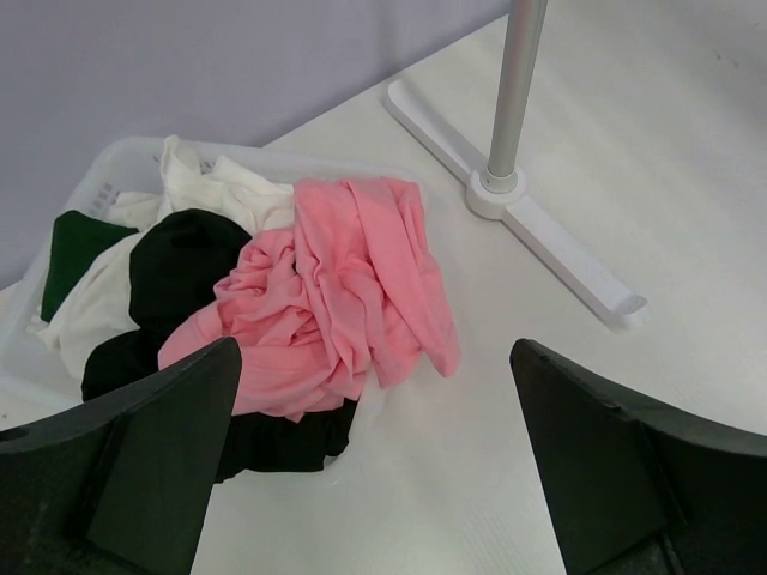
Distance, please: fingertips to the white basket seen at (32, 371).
About 15.5 inches from the white basket seen at (32, 371).

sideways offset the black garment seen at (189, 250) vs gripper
From here, 5.7 inches left.

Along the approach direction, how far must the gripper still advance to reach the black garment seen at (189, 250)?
Looks like 6.5 inches.

